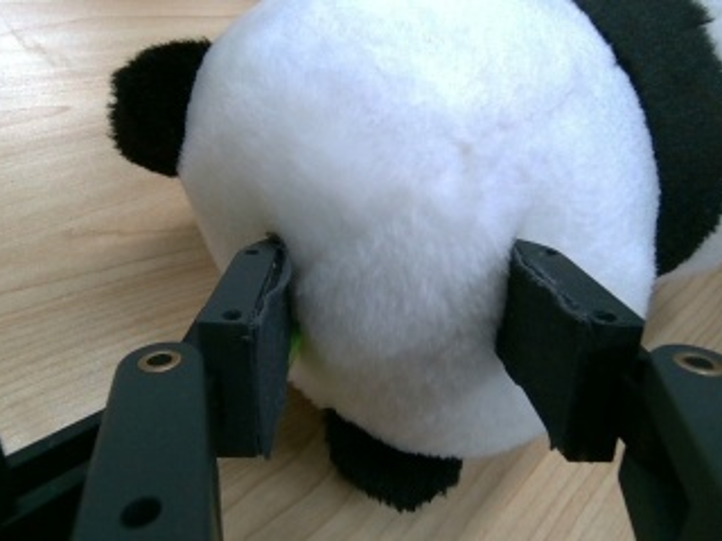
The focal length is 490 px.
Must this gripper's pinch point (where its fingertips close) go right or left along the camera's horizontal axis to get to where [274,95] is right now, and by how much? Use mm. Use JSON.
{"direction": "left", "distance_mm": 24}

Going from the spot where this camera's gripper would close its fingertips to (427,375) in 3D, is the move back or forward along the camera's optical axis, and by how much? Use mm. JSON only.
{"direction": "back", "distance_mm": 18}

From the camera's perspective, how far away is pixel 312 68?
3.91 inches

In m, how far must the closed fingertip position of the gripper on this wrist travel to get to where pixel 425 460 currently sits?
0.06

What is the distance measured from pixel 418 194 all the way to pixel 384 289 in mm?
19

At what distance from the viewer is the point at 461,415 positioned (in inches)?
3.83

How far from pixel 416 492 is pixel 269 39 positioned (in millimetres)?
117

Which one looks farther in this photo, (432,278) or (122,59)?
(122,59)

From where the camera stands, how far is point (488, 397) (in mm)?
97

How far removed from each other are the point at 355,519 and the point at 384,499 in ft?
0.04

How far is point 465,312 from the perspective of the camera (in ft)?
0.30

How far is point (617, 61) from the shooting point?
12.1 cm

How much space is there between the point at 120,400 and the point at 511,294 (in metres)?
0.07

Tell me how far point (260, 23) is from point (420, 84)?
34 millimetres

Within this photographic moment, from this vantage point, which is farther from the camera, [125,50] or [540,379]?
[125,50]

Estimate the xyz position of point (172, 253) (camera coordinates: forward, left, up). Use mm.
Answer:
(165, 64, 6)

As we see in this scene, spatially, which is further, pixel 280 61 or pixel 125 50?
pixel 125 50

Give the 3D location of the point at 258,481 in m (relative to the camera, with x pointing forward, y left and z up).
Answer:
(0.134, 0.028, -0.058)

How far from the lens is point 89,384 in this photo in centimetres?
13.1

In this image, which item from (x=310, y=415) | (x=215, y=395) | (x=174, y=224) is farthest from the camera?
(x=174, y=224)

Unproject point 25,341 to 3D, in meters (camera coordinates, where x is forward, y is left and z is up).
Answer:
(0.131, 0.093, -0.020)

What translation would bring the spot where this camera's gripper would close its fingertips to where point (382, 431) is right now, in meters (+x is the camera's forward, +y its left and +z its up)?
(0.005, 0.001, -0.037)

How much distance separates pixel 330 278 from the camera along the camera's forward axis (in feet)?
0.30

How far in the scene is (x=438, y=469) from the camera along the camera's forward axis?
0.443 ft

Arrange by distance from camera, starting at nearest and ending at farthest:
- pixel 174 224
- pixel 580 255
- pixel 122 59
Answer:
pixel 580 255
pixel 174 224
pixel 122 59

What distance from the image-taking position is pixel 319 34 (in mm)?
100

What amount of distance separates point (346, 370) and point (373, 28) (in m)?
0.07
